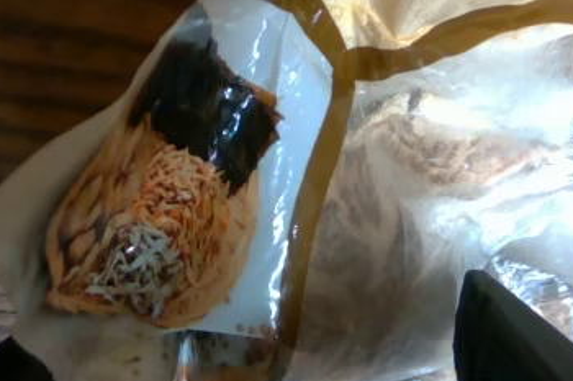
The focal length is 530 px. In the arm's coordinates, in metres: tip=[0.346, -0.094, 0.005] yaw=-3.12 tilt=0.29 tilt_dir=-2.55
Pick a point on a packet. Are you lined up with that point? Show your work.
Packet: at (392, 129)
Spot straight below the gripper: (278, 301)
Gap right in the image ≈ 0.022 m
Gap up in the image ≈ 0.030 m
Image right, in the arm's axes = (cos(yaw), sin(yaw)) = (cos(-3.12), sin(-3.12)) = (-1.000, -0.022)
Image up, in the arm's axes = (-sin(yaw), cos(yaw)) = (0.022, -1.000)
Move = gap right · image right + gap up · image up = 0.022 · (-1.000, -0.022) + 0.030 · (0.022, -1.000) = (-0.021, -0.030) m
Goal = tip + move = (0.346, -0.094) + (-0.021, -0.030) = (0.325, -0.124) m
Distance to move = √((-0.021)² + (-0.030)²) = 0.037 m
Lined up (within 0.02 m)? 0.037 ≥ 0.02, so no
